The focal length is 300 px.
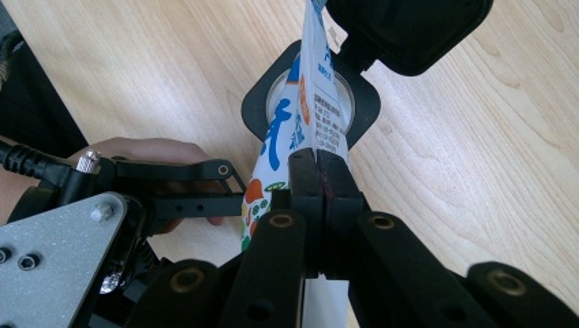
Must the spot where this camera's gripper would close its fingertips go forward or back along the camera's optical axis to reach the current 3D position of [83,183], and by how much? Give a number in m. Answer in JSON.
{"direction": "forward", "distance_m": 0.022}

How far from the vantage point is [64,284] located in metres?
0.10

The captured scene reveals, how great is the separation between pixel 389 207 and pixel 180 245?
0.20 meters

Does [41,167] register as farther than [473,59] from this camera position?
No

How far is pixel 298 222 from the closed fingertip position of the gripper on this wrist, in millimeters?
40

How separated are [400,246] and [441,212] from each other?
0.775ft

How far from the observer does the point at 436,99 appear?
26.9cm

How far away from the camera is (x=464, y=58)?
0.27m

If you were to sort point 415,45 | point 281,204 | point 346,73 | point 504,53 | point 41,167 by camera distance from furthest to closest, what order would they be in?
point 504,53
point 346,73
point 415,45
point 41,167
point 281,204

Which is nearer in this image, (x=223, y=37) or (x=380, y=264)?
(x=380, y=264)

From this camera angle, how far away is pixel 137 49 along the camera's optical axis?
277 mm

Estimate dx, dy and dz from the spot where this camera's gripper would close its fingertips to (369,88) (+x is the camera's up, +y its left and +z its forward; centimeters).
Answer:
(5.5, -4.2, 7.7)

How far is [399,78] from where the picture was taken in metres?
0.27

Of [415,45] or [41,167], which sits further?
[415,45]

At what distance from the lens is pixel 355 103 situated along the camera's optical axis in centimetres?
19.0

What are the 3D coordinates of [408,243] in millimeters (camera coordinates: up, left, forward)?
(-18, -27, 66)

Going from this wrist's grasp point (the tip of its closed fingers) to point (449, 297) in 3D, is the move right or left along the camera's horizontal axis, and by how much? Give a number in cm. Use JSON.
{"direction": "right", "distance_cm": 1.9}

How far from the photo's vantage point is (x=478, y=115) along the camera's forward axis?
26.8cm

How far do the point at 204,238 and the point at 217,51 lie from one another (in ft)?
0.57

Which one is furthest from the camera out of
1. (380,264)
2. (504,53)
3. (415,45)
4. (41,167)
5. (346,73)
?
(504,53)

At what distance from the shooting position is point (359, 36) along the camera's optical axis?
0.17m

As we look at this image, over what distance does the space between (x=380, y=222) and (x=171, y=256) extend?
25.5 cm

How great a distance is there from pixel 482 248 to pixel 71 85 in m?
0.41

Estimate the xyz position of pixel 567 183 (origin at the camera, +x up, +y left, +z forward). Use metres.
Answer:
(-0.018, -0.252, 0.267)

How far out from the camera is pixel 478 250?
0.886 ft

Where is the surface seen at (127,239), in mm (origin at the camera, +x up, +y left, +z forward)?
(-34, 72, 132)

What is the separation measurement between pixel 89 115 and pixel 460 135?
0.35 meters
